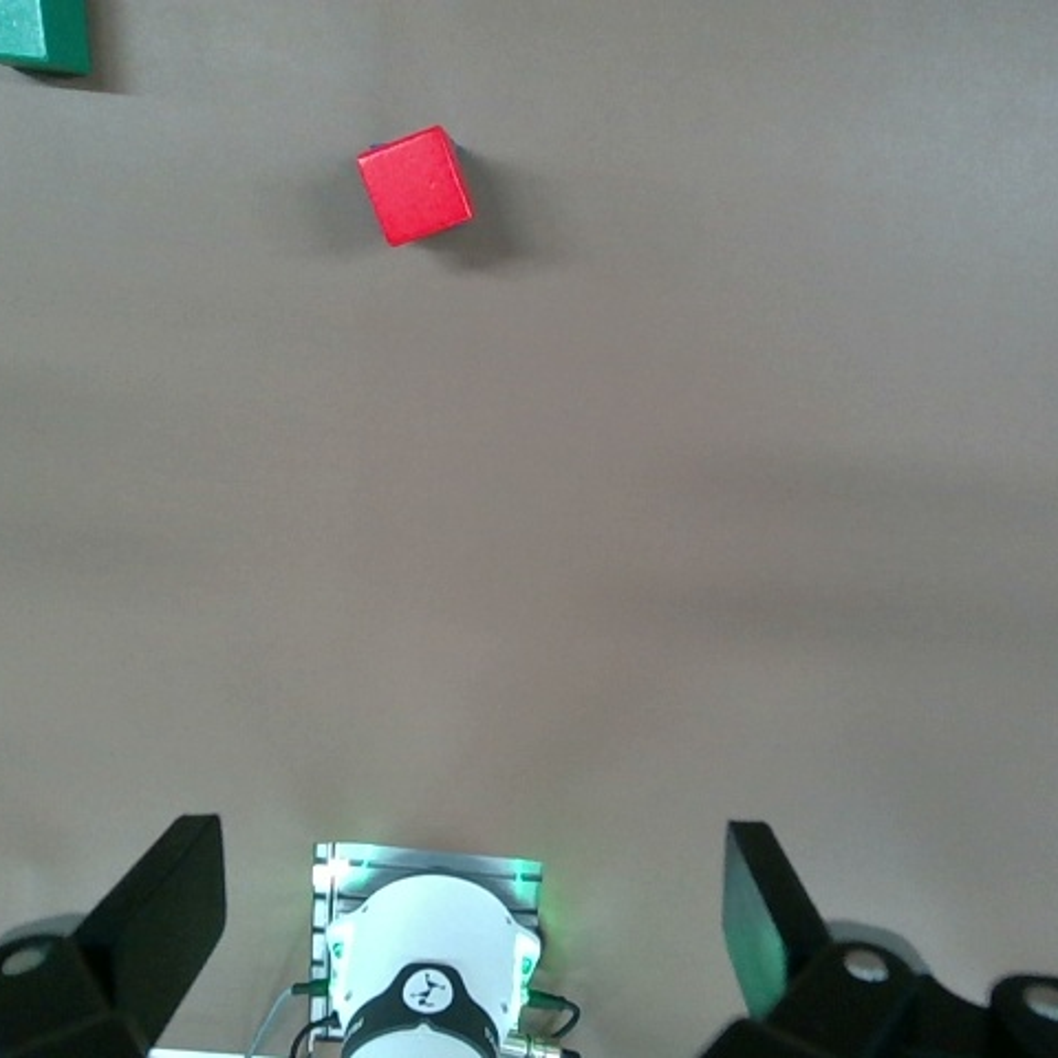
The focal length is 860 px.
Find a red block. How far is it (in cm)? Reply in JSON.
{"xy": [413, 177], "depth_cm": 45.6}
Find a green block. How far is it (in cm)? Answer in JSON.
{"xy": [31, 34], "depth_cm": 46.8}
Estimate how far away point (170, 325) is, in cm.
57.4
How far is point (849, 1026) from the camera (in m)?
0.094
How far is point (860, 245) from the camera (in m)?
0.565
